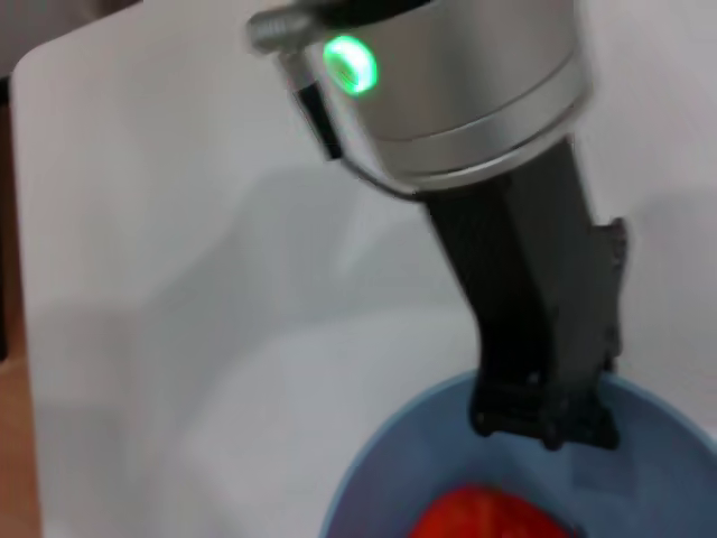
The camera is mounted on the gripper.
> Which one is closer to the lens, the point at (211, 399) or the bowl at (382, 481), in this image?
bowl at (382, 481)
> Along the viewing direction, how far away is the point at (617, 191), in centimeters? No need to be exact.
39
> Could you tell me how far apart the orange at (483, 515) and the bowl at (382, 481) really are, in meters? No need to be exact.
0.05
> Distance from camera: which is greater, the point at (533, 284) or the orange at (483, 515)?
orange at (483, 515)
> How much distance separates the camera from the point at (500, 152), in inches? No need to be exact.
8
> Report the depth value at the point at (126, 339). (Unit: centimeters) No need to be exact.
42
